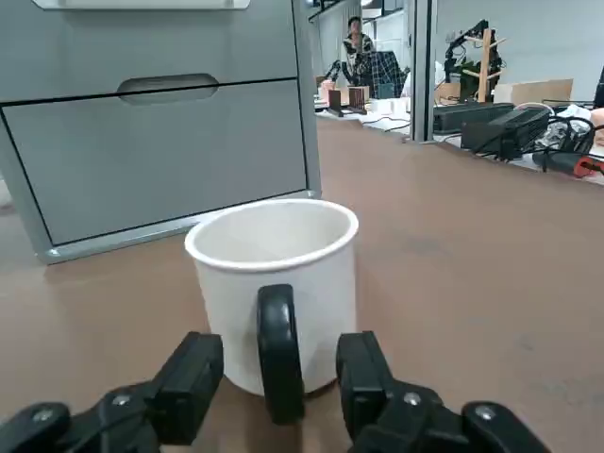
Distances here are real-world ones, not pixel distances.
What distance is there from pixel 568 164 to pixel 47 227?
69.1 cm

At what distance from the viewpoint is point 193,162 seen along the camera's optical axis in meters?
0.433

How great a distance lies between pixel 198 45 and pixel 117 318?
0.295 meters

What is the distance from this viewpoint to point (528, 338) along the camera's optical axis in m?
0.224

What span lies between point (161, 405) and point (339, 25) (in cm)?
562.6

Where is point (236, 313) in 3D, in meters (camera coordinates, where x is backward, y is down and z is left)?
(-0.172, 0.039, 0.032)

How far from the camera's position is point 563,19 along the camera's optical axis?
357.3cm

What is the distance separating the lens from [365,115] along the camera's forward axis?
1.536 metres

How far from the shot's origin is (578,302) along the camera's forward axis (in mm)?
253

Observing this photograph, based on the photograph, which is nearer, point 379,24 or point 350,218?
point 350,218

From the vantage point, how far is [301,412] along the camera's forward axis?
0.150 m

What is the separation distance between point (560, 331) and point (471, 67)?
1729 millimetres

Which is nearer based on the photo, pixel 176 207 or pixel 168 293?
pixel 168 293

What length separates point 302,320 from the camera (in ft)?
0.566

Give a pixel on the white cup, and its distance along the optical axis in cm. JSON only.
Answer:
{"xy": [275, 279], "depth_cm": 16.0}

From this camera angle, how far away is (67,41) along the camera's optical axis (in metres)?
0.346

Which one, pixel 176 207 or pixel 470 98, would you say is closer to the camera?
pixel 176 207

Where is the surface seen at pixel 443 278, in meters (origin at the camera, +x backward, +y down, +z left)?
(-0.297, 0.040, -0.113)
